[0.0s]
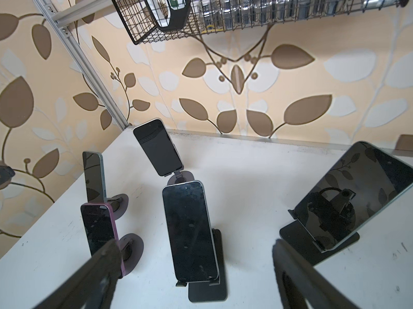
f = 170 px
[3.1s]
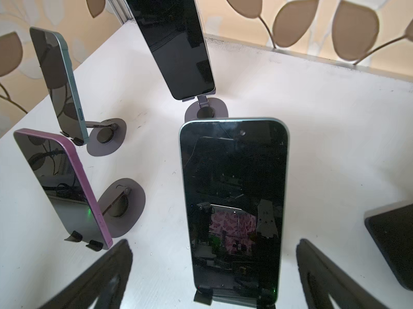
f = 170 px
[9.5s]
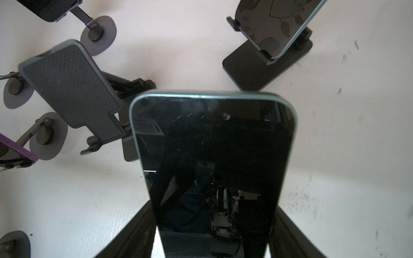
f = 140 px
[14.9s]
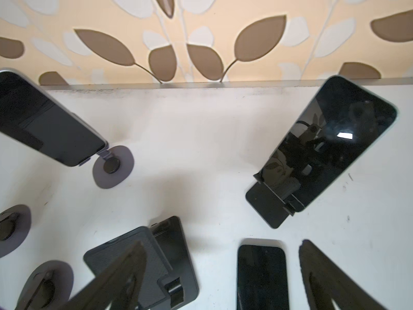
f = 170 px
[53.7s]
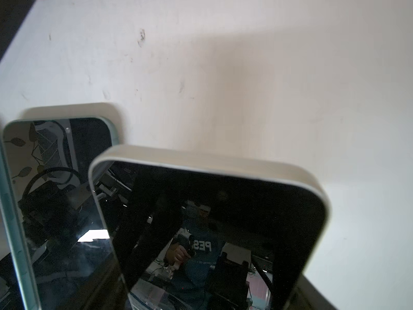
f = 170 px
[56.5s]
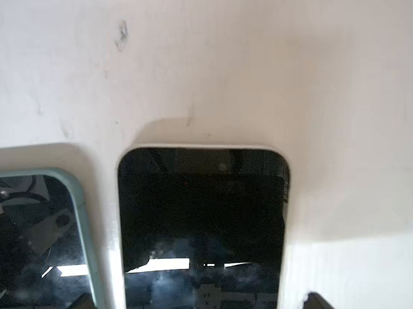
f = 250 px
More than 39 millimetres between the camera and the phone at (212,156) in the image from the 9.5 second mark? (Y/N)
Y
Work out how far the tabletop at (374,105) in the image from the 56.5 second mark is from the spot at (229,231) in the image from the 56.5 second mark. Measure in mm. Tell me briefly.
It comes to 78 millimetres.
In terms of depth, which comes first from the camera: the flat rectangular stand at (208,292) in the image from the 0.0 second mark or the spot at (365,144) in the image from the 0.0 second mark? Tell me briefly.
Looks like the spot at (365,144) in the image from the 0.0 second mark.
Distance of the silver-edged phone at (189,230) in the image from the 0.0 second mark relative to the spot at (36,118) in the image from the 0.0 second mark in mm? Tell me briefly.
Straight line: 659 millimetres.
